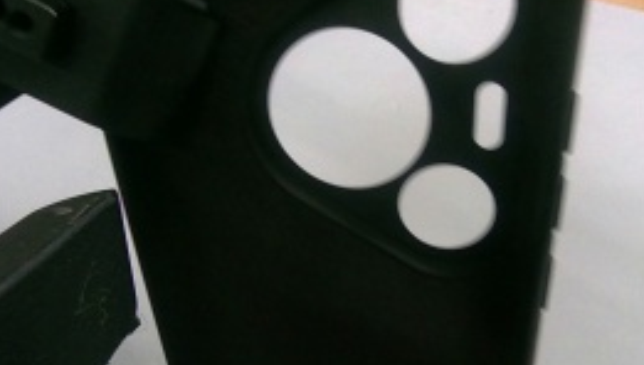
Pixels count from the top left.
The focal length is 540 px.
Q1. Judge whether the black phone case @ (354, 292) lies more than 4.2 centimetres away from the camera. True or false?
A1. True

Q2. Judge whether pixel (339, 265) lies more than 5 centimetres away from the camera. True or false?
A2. True

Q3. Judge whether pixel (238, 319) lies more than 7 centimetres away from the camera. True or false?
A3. True

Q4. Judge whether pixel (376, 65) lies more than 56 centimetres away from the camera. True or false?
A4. False

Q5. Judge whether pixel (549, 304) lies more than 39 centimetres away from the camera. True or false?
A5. False

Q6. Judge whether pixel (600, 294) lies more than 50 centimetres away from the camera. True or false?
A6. False

